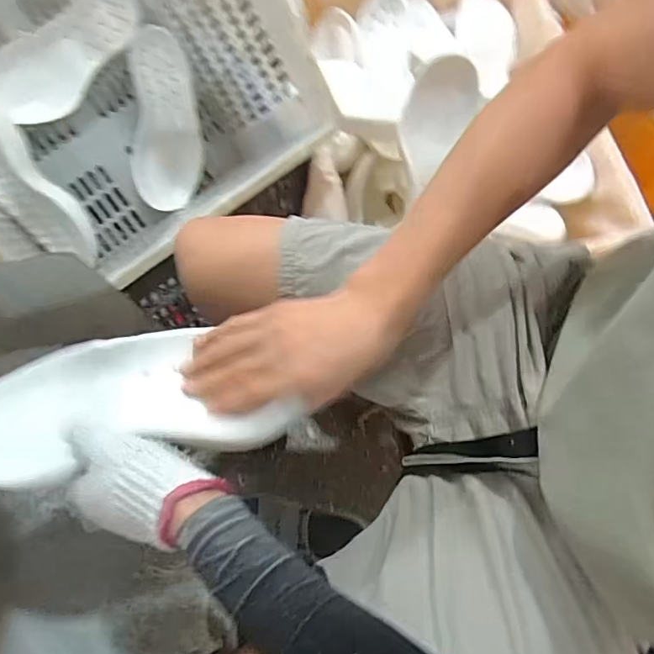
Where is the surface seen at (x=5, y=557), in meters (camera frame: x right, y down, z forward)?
(-0.395, 0.283, 0.589)

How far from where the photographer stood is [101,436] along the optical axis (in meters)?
0.366

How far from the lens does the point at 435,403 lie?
50.8cm

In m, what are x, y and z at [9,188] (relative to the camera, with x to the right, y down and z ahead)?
(-0.552, -0.240, 0.852)

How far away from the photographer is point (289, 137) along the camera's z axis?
81.9 cm

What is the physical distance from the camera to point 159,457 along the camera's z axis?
35.0cm

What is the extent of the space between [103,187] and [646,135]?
105.8 centimetres

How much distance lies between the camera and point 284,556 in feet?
1.048

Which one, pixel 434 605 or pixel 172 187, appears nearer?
pixel 434 605

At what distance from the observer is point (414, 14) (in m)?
0.975

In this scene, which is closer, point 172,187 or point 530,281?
point 530,281

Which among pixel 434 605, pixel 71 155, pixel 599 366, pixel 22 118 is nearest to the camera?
pixel 599 366

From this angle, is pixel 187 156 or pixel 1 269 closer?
pixel 1 269

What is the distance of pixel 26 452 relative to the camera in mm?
409

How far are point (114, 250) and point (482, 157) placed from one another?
75.5 cm

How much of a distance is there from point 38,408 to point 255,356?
0.211m

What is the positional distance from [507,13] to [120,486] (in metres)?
1.113

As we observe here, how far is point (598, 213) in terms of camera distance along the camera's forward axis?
0.845m

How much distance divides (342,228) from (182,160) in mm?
580

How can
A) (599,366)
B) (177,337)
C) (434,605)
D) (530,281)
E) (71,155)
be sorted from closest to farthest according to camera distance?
1. (599,366)
2. (434,605)
3. (177,337)
4. (530,281)
5. (71,155)

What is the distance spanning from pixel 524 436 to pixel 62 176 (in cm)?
92.1

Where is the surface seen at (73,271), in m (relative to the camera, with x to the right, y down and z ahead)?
(-0.255, -0.055, 0.494)

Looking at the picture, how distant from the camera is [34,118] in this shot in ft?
2.831
